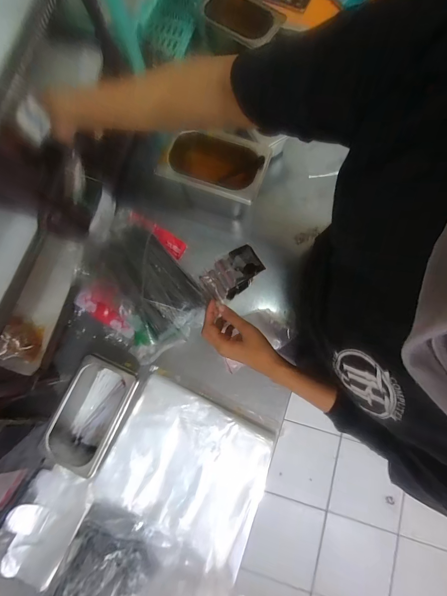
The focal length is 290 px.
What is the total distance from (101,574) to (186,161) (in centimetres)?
71.4

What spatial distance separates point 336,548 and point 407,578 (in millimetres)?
303

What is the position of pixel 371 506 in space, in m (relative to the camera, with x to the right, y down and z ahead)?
(0.674, 0.929, 1.375)

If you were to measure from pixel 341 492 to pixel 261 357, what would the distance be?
1339mm

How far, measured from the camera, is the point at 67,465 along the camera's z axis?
497 millimetres

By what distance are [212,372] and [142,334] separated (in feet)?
0.541

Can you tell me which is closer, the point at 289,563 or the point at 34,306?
the point at 34,306

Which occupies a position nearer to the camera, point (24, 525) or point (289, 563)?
point (24, 525)

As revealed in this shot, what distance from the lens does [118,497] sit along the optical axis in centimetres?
53.2

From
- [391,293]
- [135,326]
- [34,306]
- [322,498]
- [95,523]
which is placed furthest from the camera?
[322,498]

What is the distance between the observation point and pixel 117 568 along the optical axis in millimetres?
490

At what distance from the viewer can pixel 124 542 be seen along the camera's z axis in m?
0.502

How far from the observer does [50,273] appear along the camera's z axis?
0.598 meters

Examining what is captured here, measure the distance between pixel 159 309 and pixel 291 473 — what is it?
4.177 feet

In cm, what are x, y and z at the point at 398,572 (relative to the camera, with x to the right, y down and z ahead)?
(76.9, 118.7, 135.8)

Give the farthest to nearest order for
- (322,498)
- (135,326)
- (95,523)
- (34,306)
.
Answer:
1. (322,498)
2. (34,306)
3. (95,523)
4. (135,326)

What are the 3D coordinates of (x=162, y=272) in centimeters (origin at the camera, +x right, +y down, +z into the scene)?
(-11.0, -5.1, 52.9)

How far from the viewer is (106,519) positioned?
0.522 m

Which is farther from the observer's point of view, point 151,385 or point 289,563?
point 289,563

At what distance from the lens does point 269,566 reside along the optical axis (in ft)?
4.739

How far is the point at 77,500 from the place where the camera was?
54.3 cm

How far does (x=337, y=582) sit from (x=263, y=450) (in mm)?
1388

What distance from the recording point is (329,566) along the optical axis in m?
1.407
